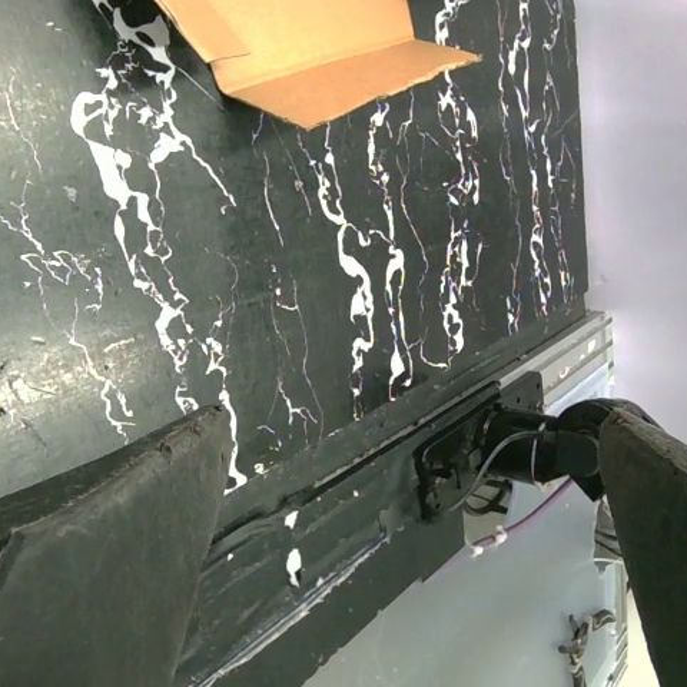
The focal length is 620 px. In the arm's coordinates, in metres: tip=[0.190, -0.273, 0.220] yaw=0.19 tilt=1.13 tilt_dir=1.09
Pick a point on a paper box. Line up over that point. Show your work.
Paper box: at (305, 57)
Going straight down, the gripper lands at: (45, 362)
Offset right in the image ≈ 0.149 m
Offset up in the image ≈ 0.171 m
Image right, in the arm's axes = (cos(yaw), sin(yaw)) = (cos(0.19), sin(0.19)) = (0.982, 0.189)
Image up, in the arm's axes = (-sin(yaw), cos(yaw)) = (-0.189, 0.982)
Move = offset right * image right + offset up * image up = 0.149 * (0.982, 0.189) + 0.171 * (-0.189, 0.982) = (0.114, 0.196) m
New position = tip + move = (0.190, -0.273) + (0.114, 0.196) = (0.304, -0.077) m
Length of the move = sqrt(0.114^2 + 0.196^2) = 0.227 m
Lined up already (within 0.02 m)? 0.227 >= 0.02, so no
